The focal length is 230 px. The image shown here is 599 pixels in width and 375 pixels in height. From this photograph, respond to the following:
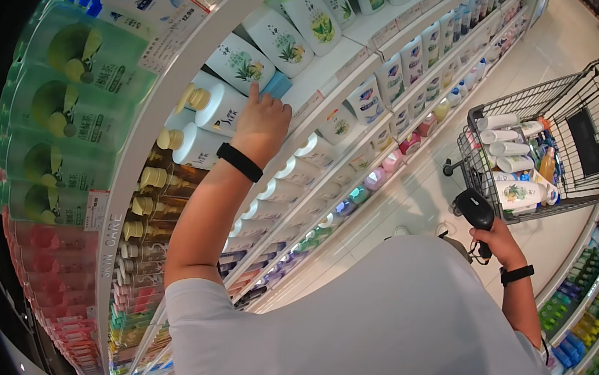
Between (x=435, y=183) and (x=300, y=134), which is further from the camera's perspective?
(x=435, y=183)

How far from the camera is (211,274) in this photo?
28.1cm

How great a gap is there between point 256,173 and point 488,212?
442 millimetres

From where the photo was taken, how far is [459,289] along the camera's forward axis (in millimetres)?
213

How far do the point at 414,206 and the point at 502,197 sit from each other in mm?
752

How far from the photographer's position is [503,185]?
18.45 inches

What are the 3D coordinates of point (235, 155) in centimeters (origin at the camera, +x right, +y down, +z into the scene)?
(-9.2, -4.7, 31.5)

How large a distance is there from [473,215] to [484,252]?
11.0 cm

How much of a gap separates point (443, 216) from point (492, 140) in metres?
0.738

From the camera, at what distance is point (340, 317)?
219 mm

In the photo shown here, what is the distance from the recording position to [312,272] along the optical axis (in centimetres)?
196.2

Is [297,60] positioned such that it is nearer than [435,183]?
Yes

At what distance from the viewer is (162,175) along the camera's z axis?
357 mm

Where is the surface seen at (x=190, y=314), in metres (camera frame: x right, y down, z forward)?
(-0.130, 0.142, 0.207)

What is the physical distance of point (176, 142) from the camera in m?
0.335

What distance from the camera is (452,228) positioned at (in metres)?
1.070

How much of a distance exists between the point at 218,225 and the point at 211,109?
0.605ft

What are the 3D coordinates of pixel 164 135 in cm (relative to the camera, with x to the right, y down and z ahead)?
(-21.8, -8.6, 31.0)

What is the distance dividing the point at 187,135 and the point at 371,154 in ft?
2.435

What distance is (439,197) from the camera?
1123 millimetres
